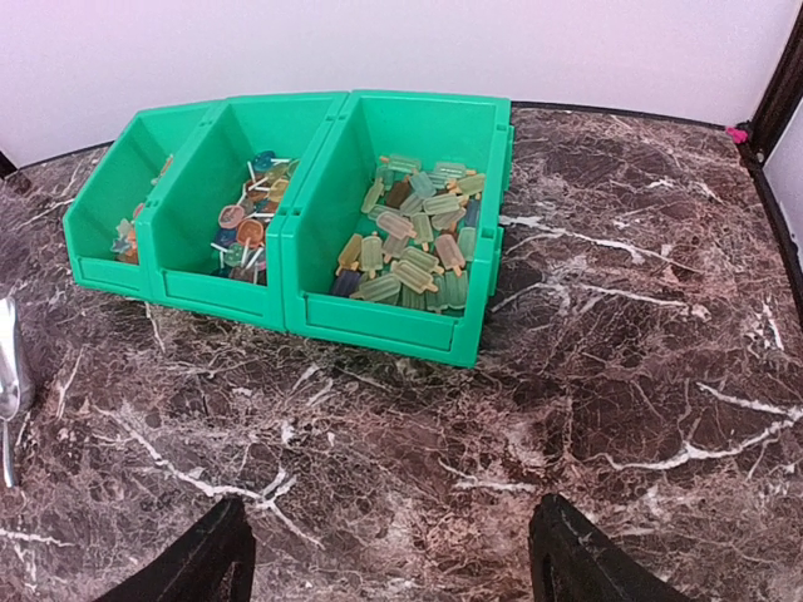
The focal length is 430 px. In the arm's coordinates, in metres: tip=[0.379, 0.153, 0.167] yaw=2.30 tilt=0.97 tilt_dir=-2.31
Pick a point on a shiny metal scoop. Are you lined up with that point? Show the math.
Shiny metal scoop: at (20, 398)
Spot straight below the gripper: (430, 521)
Offset right in the image ≈ -0.363 m
Offset up in the image ≈ 0.062 m
Image right, in the arm's axes = (cos(yaw), sin(yaw)) = (cos(2.30), sin(2.30)) = (-0.666, 0.746)
Image up, in the arm's axes = (-sin(yaw), cos(yaw)) = (-0.746, -0.666)
Move = offset right × image right + offset up × image up = -0.363 × (-0.666, 0.746) + 0.062 × (-0.746, -0.666) = (0.196, -0.312) m
New position = tip + move = (0.379, 0.153) + (0.196, -0.312) = (0.575, -0.159) m
Distance to move = √(0.196² + (-0.312)²) = 0.368 m
Lined up (within 0.02 m)? 0.368 ≥ 0.02, so no
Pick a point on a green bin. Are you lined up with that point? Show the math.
Green bin: at (467, 131)
Spot straight below the gripper: (430, 521)
Offset right in the image ≈ 0.043 m
Offset up in the image ≈ 0.258 m
Image right, in the arm's axes = (cos(yaw), sin(yaw)) = (cos(2.30), sin(2.30)) = (-0.666, 0.746)
Image up, in the arm's axes = (-sin(yaw), cos(yaw)) = (-0.746, -0.666)
Move = offset right × image right + offset up × image up = 0.043 × (-0.666, 0.746) + 0.258 × (-0.746, -0.666) = (-0.221, -0.140) m
New position = tip + move = (0.379, 0.153) + (-0.221, -0.140) = (0.158, 0.013) m
Distance to move = √((-0.221)² + (-0.140)²) = 0.262 m
Lined up (within 0.02 m)? 0.262 ≥ 0.02, so no
